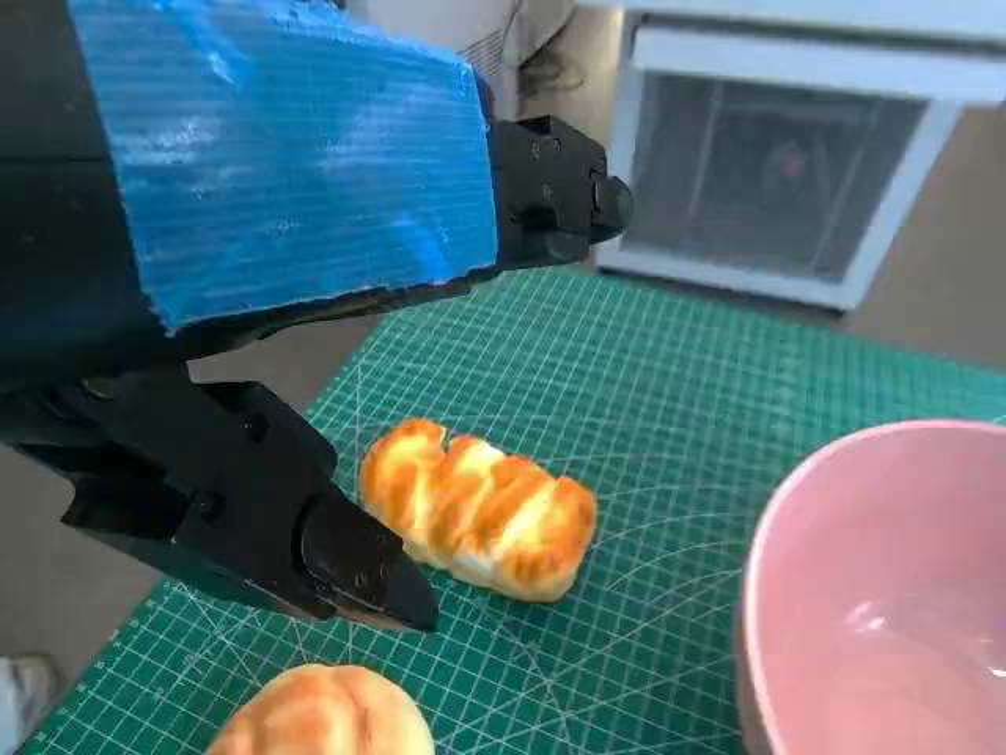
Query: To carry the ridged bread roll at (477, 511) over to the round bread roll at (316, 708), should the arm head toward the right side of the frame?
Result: no
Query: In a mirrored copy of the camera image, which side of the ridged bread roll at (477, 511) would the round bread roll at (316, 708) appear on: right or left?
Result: right
